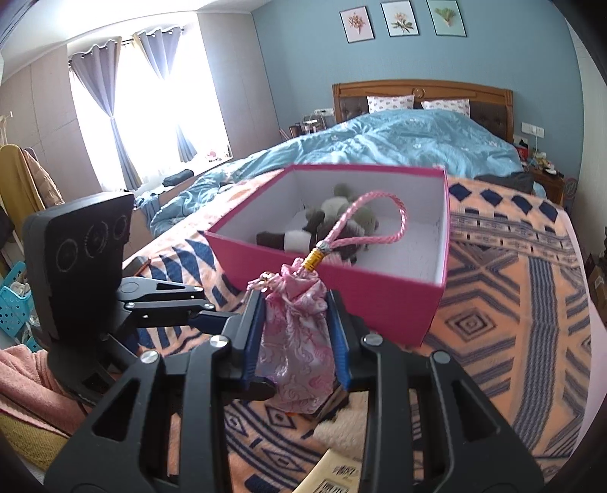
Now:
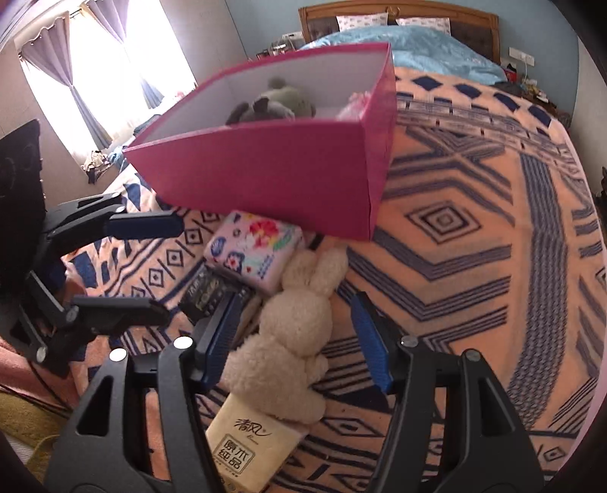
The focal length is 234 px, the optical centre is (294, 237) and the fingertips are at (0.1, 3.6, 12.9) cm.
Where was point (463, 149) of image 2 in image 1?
[487, 262]
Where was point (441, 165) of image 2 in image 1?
[470, 279]
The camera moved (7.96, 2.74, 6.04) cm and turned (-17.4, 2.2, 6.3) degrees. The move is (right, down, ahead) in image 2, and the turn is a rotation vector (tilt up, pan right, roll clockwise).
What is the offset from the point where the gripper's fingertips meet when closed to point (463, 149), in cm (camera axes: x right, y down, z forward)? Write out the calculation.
Same point in image 1: (487, 262)
Lens distortion: too large to triangulate
Estimated depth ≈ 20.4 cm
Right of the camera ≈ 19.6 cm
Down from the camera ≈ -10.3 cm
Offset = (right, down, depth) - fingertips = (19.6, -10.3, 20.4) - (0.1, 3.6, 12.9) = (19.5, -13.9, 7.5) cm
If I closed now, would that point be between the fingertips? no
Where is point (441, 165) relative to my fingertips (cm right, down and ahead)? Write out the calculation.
Same point in image 1: (470, 279)
Lens distortion: too large to triangulate
Estimated depth ≈ 20.0 cm
Right of the camera ≈ 15.3 cm
Down from the camera ≈ -7.5 cm
Offset = (right, down, depth) - fingertips = (15.3, -7.5, 20.0) - (0.1, 3.6, 12.9) = (15.2, -11.1, 7.1) cm
If I closed now, would that point be between the fingertips? no
